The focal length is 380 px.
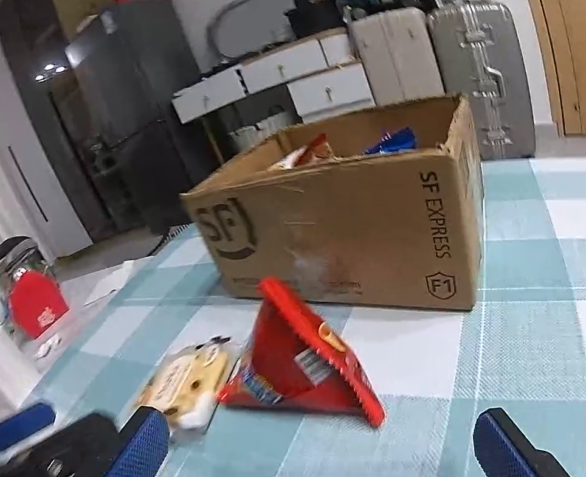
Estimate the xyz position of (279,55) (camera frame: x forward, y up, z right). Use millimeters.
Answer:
(1750, 937, -82)

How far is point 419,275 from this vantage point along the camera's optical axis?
228 mm

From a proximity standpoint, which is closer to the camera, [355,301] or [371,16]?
[355,301]

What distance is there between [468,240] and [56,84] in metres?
3.201

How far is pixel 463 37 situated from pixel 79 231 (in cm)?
328.9

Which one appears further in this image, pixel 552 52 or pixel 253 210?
pixel 552 52

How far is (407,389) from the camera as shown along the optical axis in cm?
18.9

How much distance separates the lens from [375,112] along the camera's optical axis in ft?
1.158

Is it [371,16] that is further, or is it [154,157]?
[154,157]

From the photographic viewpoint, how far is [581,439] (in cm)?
11.7

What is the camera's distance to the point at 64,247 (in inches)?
127.87

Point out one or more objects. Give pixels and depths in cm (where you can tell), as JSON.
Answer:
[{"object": "side counter", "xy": [79, 325]}, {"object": "red snack bag", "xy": [304, 368], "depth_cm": 18.0}, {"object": "cardboard box", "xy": [353, 228], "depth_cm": 23.2}, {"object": "cookie pack", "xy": [189, 380], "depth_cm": 23.6}]

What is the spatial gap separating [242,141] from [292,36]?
701mm

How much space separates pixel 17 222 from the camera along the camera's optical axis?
3.011 meters

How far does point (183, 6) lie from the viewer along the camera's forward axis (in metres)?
2.431

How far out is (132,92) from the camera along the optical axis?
7.332 ft

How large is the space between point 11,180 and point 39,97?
0.988 meters

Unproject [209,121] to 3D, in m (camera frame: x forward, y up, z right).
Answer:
(2.291, 0.758, -0.534)
